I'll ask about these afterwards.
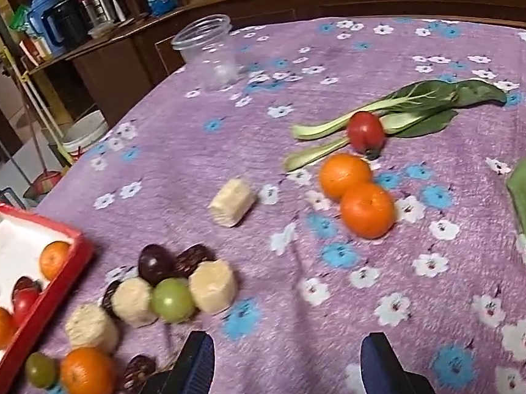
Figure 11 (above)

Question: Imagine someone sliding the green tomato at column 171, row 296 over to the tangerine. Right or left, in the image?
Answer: right

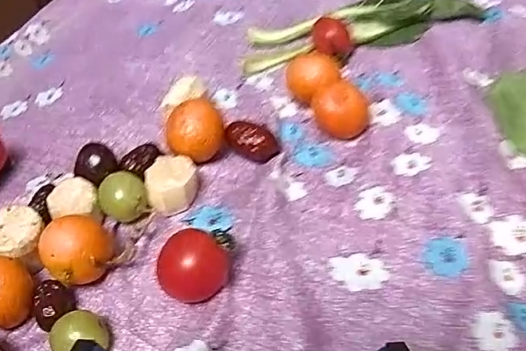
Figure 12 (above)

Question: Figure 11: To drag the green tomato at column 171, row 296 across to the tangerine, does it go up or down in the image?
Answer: up

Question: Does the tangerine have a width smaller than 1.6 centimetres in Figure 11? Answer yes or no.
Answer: no

